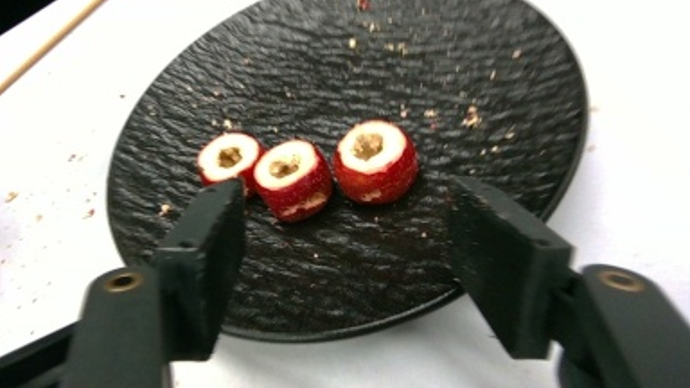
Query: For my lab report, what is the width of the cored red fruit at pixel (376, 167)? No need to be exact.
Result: around 3cm
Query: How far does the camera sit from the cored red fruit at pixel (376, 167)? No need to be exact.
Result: around 14cm
